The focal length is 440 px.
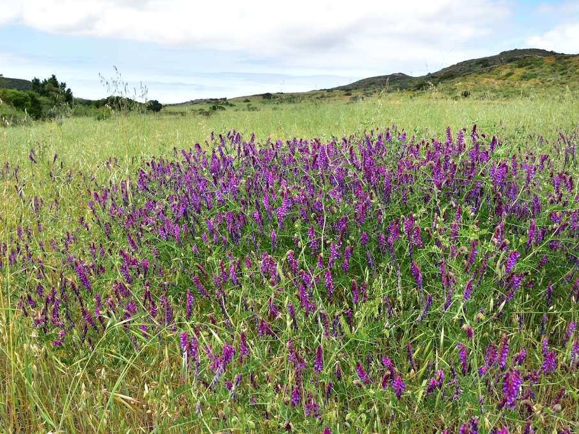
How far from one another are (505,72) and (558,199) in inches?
1060

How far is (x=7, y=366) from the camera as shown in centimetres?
191

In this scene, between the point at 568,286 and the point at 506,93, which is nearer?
the point at 568,286

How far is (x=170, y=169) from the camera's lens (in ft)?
12.6

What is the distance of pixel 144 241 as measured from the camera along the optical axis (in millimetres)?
2852

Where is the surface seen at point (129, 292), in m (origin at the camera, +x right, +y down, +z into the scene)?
(-0.83, 0.39, 2.23)

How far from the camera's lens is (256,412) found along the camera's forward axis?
162 centimetres

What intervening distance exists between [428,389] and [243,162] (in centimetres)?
238

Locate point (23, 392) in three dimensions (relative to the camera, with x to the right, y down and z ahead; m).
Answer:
(-1.18, 0.78, 1.89)

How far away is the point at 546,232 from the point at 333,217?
116cm

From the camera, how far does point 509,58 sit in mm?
36086

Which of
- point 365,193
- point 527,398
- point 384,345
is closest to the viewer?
point 527,398

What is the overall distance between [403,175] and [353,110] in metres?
9.73

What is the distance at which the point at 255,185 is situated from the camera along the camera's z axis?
3.03 meters

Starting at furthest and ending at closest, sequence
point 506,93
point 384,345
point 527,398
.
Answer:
point 506,93 > point 384,345 > point 527,398

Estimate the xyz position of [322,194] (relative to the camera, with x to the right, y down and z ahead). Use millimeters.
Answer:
(211, -147, 2807)

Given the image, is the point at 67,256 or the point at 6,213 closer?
the point at 67,256

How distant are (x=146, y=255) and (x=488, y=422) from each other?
1.97m

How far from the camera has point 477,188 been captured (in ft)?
9.03

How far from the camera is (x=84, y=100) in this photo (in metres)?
35.0

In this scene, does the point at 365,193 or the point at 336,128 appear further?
the point at 336,128

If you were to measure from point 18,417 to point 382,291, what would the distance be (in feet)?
5.42

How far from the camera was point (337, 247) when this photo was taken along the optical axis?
2.29m
